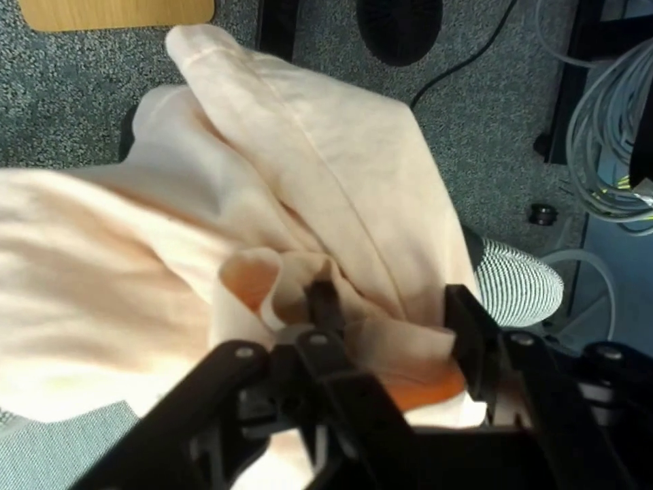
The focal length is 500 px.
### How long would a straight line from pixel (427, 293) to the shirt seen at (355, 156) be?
Around 2 inches.

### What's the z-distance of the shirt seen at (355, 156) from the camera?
It's about 7 inches away.

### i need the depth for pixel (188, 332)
6 inches.

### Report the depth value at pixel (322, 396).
Around 4 inches.

